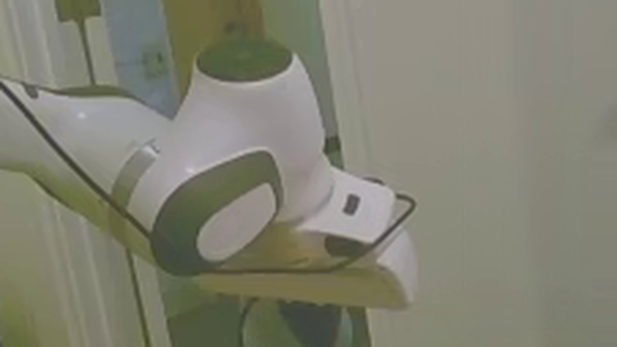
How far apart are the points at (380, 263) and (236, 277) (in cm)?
14.4
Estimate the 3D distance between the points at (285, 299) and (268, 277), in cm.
3.7
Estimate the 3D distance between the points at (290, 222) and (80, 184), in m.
0.16
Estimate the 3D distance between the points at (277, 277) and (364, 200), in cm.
11.3
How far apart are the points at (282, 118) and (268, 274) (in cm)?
19.4
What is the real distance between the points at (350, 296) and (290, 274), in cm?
5.4
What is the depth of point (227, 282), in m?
0.93
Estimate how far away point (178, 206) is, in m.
0.72
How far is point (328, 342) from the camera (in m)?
0.98
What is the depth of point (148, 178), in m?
0.73
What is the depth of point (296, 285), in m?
0.91
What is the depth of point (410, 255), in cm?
88.9
